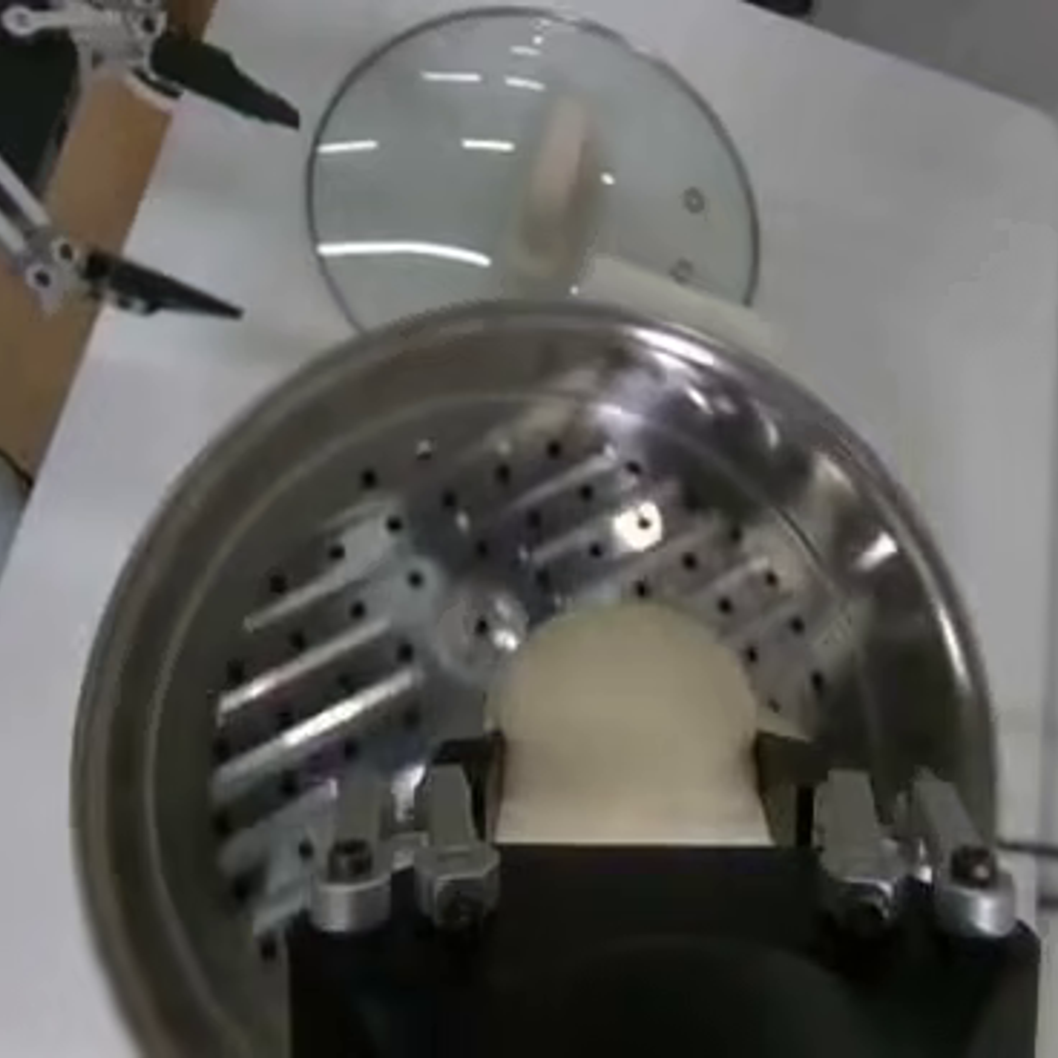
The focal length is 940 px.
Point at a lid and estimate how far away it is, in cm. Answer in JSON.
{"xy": [464, 211], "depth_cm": 56.9}
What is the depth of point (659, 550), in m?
0.367
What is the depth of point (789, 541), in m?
0.366
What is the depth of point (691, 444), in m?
0.367
